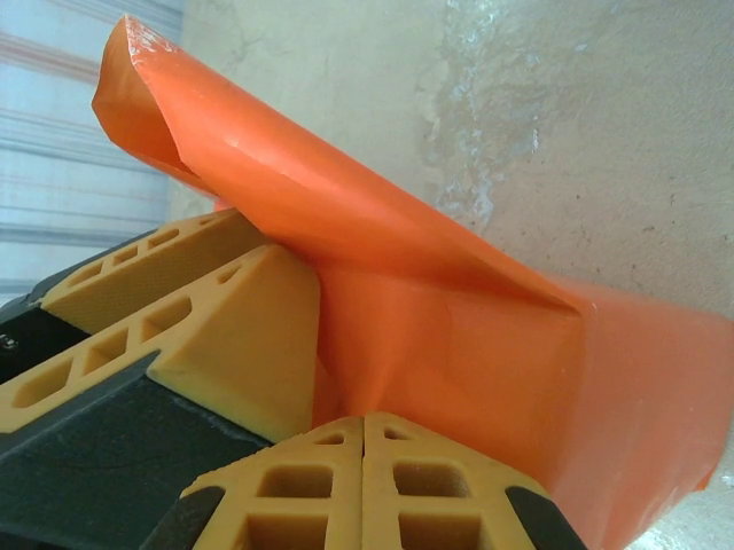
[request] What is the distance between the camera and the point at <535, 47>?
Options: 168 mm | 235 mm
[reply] 235 mm
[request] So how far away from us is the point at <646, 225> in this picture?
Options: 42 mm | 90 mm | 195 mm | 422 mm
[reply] 195 mm
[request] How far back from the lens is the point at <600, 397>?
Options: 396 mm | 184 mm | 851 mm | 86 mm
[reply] 86 mm
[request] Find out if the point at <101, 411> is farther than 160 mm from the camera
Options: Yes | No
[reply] No
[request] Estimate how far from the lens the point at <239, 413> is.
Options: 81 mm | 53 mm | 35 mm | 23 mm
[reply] 81 mm
